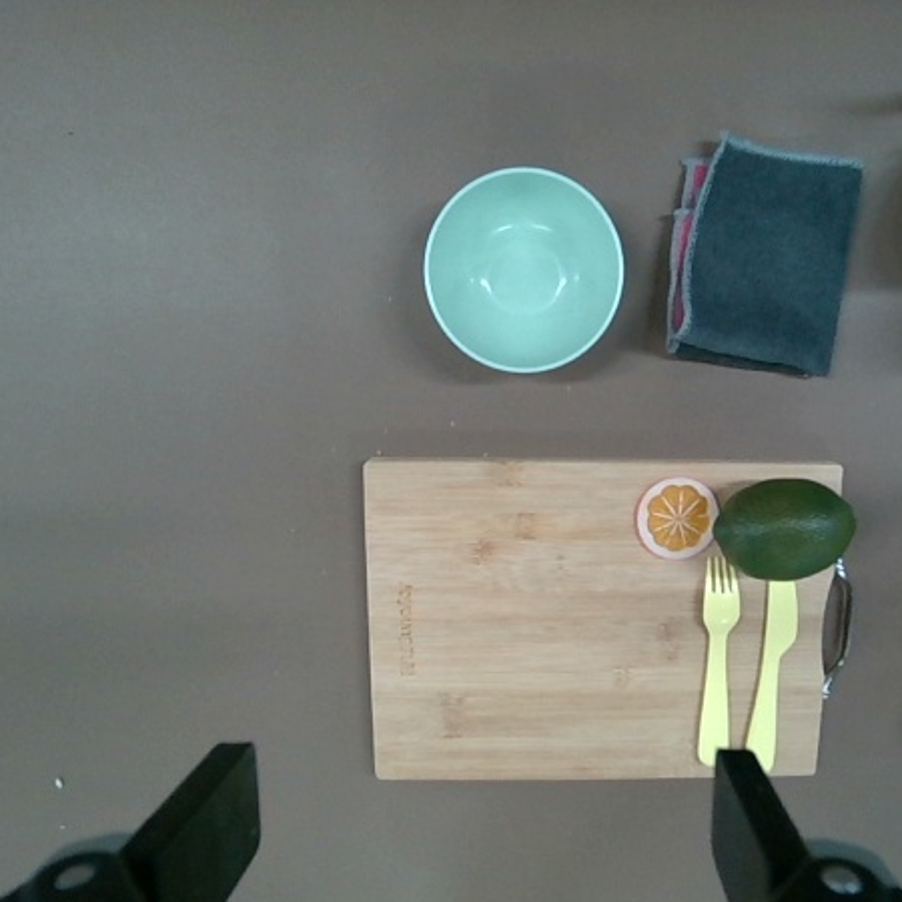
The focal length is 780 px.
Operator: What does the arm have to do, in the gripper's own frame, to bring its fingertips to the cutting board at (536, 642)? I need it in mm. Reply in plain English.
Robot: Shift 9 mm to the right, 98 mm down and 382 mm forward.
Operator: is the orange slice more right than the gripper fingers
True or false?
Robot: true
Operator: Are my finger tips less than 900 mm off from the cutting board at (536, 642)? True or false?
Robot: true
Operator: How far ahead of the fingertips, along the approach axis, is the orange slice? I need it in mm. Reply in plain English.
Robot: That'd be 373 mm.
